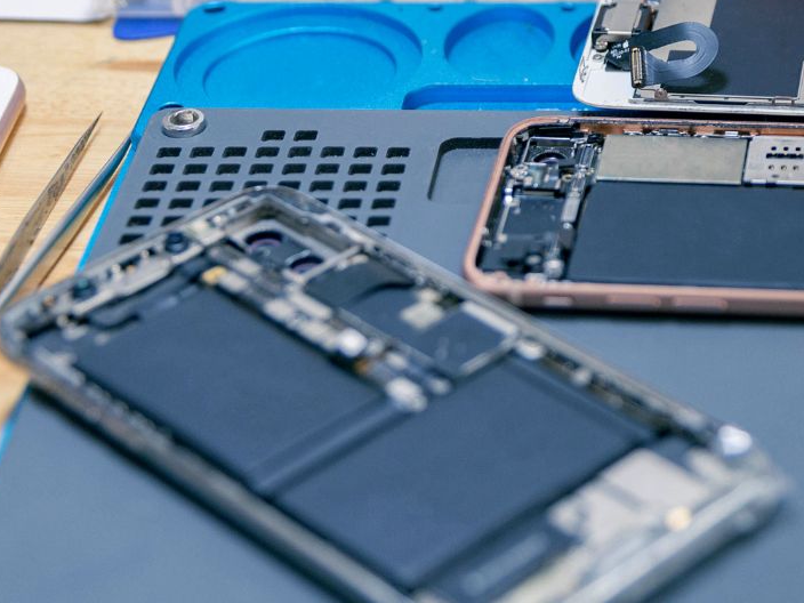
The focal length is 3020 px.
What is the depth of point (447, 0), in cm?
75.1
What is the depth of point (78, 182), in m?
0.685
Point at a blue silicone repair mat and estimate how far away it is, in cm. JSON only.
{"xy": [556, 38], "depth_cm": 72.3}
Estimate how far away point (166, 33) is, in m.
0.743
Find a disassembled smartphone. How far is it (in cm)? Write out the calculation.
Pixel: (385, 412)
Opposite edges: (24, 300), (741, 531)
Size in pixels = sqrt((741 - 24)**2 + (531 - 300)**2) = 753 px
True size ~ 14.6 cm
Depth = focal length * true size / size in pixels = 3020 * 14.6 / 753 = 58.6 cm
